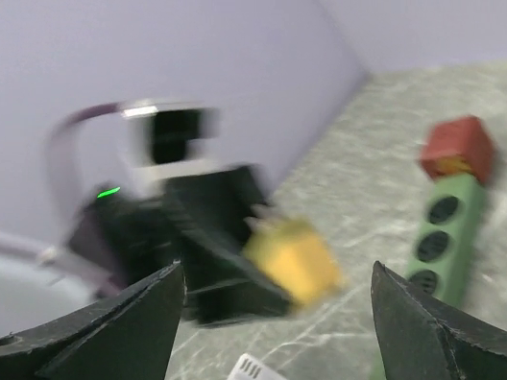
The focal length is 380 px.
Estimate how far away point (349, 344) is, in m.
0.399
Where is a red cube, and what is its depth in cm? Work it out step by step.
Location: (459, 146)
Opposite edges: (424, 145), (493, 151)
Span in the image = √((493 - 424)² + (151 - 145)²) = 69 px
True span ≈ 7.2 cm
Distance = focal length · true span / span in the image = 380 · 7.2 / 69 = 39.7 cm
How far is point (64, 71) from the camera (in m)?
0.632
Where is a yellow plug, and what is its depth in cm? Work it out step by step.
Location: (286, 248)
Opposite edges: (270, 278), (318, 234)
Span in the image = √((318 - 270)² + (278 - 234)²) = 65 px
True span ≈ 3.5 cm
Distance = focal length · true span / span in the image = 380 · 3.5 / 65 = 20.5 cm
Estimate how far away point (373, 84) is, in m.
0.756
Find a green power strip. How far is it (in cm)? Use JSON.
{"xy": [438, 269], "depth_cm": 34.0}
